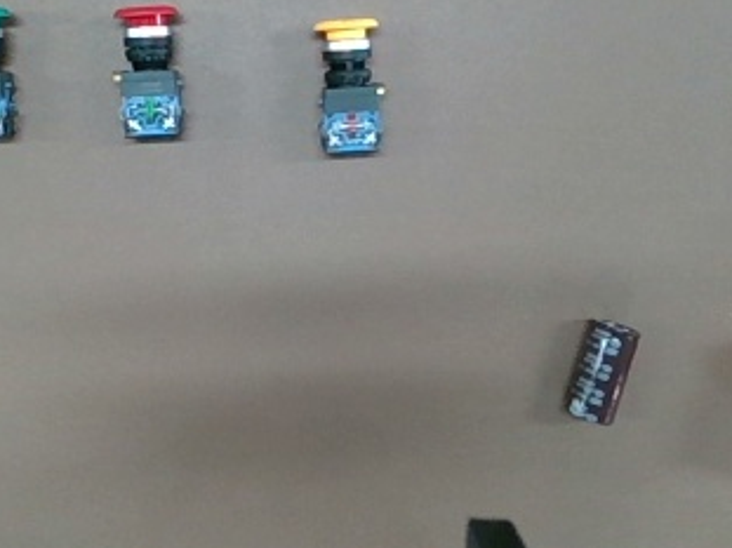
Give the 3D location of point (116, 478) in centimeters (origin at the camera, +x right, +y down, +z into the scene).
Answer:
(-16.4, 13.4, 59.3)

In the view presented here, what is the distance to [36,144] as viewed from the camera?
55.1 cm

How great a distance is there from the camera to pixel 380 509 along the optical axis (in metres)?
0.613

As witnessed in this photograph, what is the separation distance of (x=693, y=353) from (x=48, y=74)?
1.469ft

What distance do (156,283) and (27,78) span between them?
0.499 feet

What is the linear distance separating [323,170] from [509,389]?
186 mm

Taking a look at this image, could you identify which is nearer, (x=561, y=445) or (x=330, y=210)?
(x=330, y=210)

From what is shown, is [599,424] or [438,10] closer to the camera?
[438,10]

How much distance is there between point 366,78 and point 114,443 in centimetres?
28.4

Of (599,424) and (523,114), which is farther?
(599,424)

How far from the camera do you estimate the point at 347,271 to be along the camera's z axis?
583 mm

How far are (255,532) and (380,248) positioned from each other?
0.206 meters

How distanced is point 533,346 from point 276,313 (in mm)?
166

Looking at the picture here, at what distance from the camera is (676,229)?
59.9 centimetres

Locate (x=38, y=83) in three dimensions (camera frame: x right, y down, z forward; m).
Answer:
(-0.204, -0.119, 0.544)

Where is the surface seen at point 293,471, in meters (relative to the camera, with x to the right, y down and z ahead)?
(-0.049, 0.128, 0.603)

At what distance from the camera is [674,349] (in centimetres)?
61.2

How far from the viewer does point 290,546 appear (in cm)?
61.2

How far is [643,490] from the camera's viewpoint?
2.059 feet

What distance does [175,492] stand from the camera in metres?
0.598

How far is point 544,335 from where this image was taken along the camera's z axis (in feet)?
1.977
